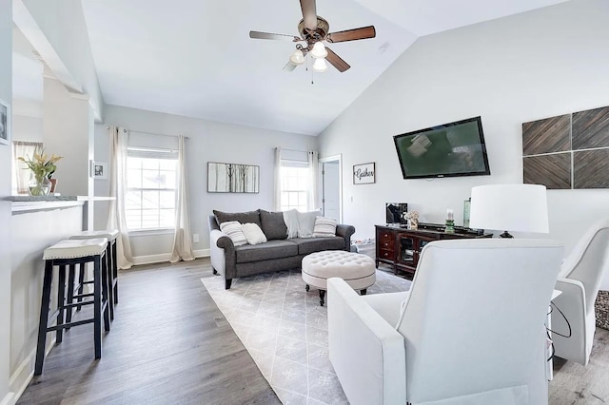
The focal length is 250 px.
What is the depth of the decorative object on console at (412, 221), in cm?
365.0
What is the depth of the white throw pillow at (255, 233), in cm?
359.0
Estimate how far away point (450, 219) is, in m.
3.254
